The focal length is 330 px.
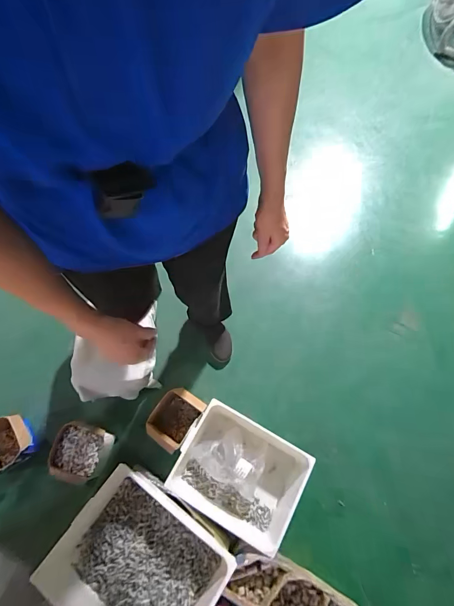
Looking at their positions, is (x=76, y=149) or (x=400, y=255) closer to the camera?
(x=76, y=149)

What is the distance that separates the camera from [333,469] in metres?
1.100

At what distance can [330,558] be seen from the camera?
978mm

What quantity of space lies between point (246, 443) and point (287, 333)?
427 mm

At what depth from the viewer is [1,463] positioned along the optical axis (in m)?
1.031

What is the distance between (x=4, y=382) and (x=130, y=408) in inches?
21.17

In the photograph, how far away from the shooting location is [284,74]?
14.33 inches

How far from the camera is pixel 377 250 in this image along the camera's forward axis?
1.360m

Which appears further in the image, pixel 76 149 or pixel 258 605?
pixel 258 605

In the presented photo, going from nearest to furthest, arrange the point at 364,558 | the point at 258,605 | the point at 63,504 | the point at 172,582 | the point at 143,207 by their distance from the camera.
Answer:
the point at 143,207
the point at 172,582
the point at 258,605
the point at 364,558
the point at 63,504

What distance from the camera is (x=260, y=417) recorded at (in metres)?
1.131

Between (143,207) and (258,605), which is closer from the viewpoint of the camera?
(143,207)

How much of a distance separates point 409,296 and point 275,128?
3.675 ft

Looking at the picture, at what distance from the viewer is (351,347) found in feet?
4.149

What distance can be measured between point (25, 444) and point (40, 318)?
0.594 metres

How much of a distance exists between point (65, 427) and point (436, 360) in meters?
1.301

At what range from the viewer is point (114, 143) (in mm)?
232

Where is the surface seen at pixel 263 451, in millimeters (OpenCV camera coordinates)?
(112, 460, 1010)

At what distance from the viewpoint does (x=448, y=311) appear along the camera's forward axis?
1.274 m

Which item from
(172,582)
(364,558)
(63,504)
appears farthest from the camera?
(63,504)

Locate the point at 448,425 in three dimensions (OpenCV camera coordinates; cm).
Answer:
(76.7, 42.4, 112.7)

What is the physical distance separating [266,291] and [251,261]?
0.443 ft

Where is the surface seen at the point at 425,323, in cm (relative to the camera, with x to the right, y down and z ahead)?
(76.6, 8.0, 125.4)
